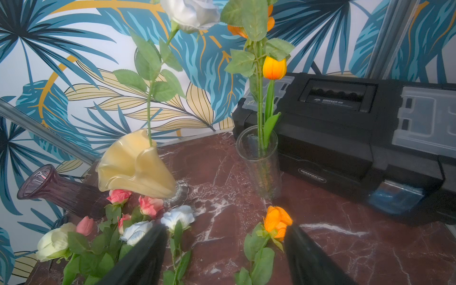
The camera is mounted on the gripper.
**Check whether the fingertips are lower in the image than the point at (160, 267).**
No

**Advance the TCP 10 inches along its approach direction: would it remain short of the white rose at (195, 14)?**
No

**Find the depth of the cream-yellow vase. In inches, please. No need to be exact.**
About 16 inches

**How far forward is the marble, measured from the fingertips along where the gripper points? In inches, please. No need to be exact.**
About 5 inches

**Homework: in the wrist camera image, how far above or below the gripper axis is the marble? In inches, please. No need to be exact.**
Down 9 inches

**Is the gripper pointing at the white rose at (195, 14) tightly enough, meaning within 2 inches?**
No

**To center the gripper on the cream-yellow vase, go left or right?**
Left

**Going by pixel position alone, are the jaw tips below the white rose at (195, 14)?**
Yes

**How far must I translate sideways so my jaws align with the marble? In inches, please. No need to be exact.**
Right 12 inches

